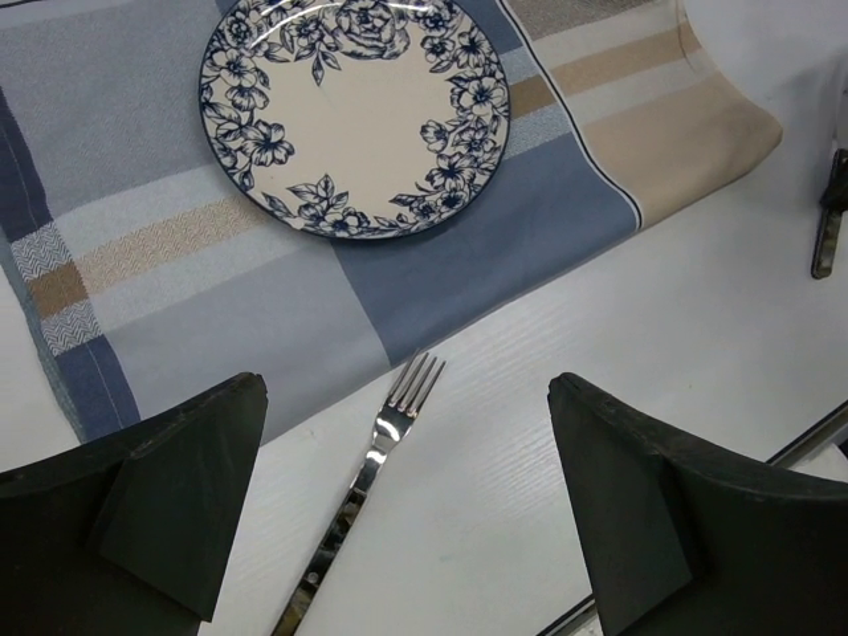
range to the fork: 0.353 m
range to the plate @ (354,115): 0.373 m
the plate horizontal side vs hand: Left
